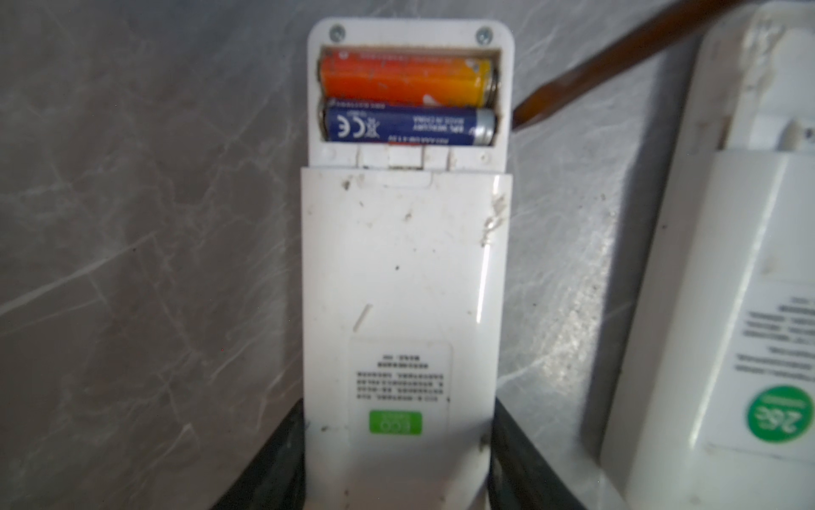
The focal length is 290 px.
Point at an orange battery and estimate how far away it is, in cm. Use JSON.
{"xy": [431, 80], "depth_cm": 7.1}
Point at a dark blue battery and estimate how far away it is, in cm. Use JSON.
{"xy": [358, 121], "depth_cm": 7.4}
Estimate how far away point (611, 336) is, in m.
0.089
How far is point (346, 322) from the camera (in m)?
0.078
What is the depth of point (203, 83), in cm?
9.3
